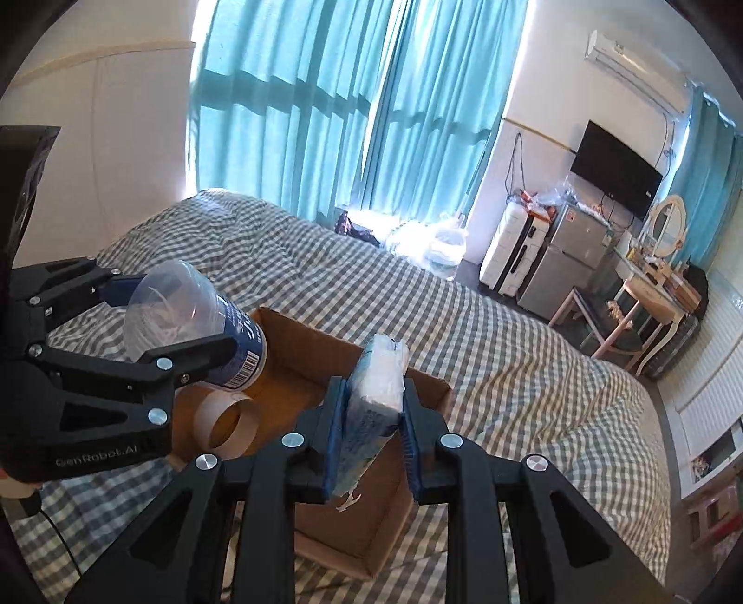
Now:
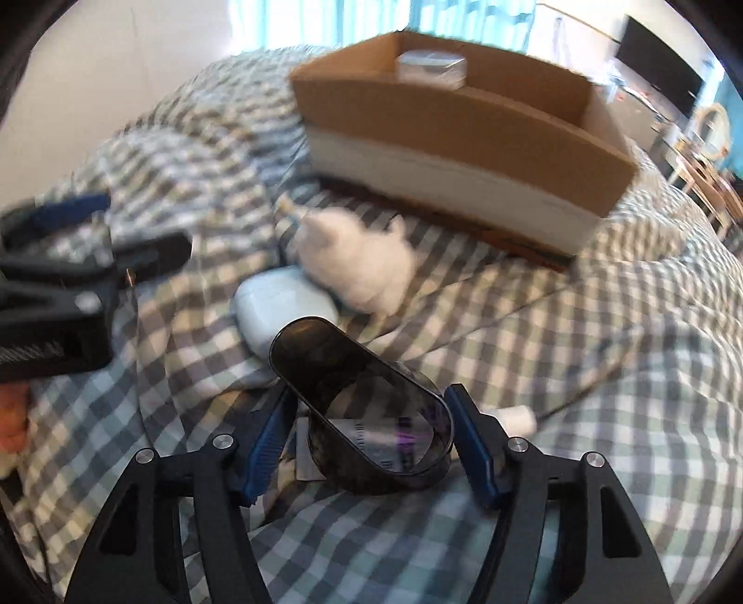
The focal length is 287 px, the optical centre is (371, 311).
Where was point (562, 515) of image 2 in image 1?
on the gripper
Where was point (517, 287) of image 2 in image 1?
[313, 578]
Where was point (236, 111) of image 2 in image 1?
hidden
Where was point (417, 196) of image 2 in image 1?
hidden
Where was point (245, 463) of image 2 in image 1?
on the gripper
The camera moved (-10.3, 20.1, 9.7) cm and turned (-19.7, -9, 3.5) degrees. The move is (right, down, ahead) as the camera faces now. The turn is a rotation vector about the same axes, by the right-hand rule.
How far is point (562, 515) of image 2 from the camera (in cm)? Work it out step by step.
In image 1: it moves with the camera, so can't triangulate
Estimated depth ≈ 5.3 cm
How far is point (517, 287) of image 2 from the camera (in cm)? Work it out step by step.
In image 1: (313, 578)
Lens distortion: too large to triangulate
Estimated depth ≈ 16.9 cm
